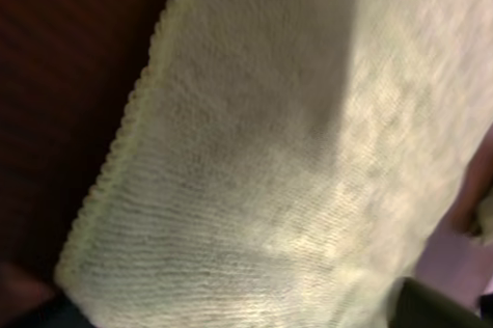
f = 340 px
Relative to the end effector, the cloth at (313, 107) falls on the right.
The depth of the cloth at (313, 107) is 13cm.
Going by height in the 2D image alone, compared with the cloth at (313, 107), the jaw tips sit lower.
